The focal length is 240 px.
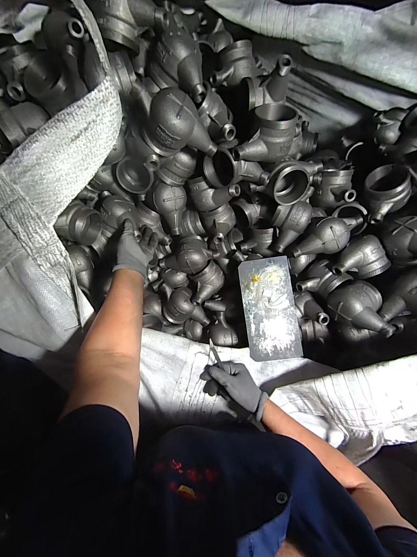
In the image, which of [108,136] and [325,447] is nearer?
[108,136]

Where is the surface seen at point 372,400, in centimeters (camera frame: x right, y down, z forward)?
(29.3, 21.8, 42.6)

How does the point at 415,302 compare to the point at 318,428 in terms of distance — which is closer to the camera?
the point at 415,302

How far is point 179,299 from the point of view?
2.074ft

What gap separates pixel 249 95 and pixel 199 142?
0.14m

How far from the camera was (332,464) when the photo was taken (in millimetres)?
383

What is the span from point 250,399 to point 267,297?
0.23 m

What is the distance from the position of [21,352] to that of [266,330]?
19.55 inches

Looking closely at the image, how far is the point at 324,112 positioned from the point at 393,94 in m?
0.22

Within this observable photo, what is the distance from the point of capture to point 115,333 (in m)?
0.37

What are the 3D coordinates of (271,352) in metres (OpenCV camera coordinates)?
(0.150, 0.174, 0.563)

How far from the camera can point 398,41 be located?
525 mm

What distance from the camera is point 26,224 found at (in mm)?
332

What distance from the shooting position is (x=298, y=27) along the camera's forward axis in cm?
53.7

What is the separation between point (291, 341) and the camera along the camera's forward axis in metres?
0.56

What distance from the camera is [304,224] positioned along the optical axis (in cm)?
54.9

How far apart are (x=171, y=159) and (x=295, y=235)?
329 millimetres

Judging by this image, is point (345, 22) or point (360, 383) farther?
point (345, 22)

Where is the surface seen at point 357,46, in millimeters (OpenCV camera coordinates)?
(335, -523, 537)

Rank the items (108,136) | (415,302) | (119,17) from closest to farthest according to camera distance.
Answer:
(108,136), (119,17), (415,302)

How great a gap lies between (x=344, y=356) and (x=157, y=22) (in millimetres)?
777

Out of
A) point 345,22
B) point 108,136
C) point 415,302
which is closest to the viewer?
point 108,136

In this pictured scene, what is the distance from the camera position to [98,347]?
348mm
